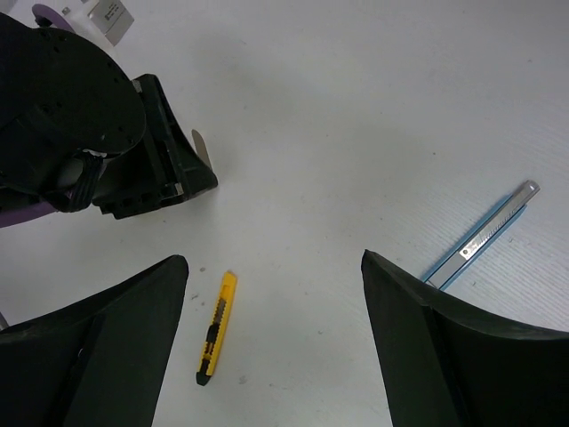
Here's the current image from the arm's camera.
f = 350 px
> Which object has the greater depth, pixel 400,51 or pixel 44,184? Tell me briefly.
The farther one is pixel 400,51.
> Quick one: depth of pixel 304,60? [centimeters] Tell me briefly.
Somewhere near 36.1 centimetres.
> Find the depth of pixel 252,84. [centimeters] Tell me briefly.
Maybe 37.4 centimetres.
